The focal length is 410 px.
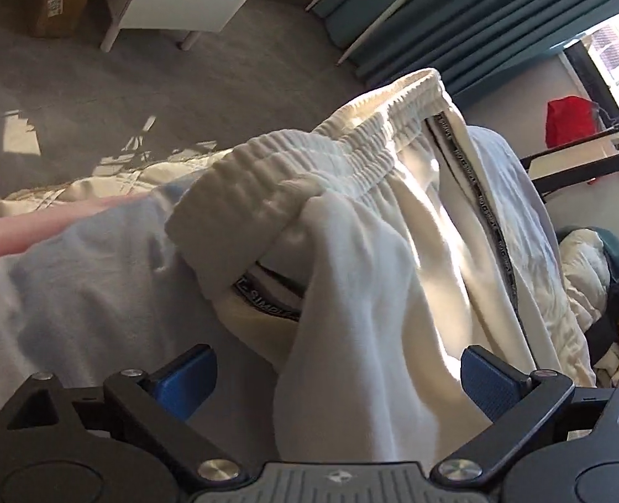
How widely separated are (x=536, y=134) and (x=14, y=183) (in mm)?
1820

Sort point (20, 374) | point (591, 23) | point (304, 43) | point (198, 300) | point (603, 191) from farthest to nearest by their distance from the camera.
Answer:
point (304, 43) → point (603, 191) → point (591, 23) → point (198, 300) → point (20, 374)

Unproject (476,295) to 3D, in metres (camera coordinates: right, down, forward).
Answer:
(0.161, 0.043, 0.373)

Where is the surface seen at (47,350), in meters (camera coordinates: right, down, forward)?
(-0.106, 0.039, 0.138)

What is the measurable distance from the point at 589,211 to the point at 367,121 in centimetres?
158.4

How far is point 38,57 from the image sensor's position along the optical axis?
82.4cm

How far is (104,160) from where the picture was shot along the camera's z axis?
0.90m

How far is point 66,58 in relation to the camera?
0.88 metres

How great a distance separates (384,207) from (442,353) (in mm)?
112

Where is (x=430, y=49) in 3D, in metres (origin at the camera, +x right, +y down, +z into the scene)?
(0.525, -0.904, 1.618)

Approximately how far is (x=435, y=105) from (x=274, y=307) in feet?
0.99

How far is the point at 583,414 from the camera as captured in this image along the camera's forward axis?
0.250 feet

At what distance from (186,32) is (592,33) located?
5.386 ft

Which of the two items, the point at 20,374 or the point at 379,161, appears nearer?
the point at 20,374

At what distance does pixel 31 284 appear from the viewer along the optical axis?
14.7 cm

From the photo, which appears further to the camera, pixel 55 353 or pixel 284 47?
pixel 284 47

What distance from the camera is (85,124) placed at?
88.5cm

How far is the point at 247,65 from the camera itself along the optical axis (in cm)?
137.5

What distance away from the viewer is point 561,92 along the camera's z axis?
138.4cm

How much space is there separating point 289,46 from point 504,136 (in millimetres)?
1013

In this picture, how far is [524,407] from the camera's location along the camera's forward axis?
0.244 ft

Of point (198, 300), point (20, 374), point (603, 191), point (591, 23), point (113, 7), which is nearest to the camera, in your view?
point (20, 374)

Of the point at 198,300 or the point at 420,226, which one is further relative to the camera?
the point at 420,226
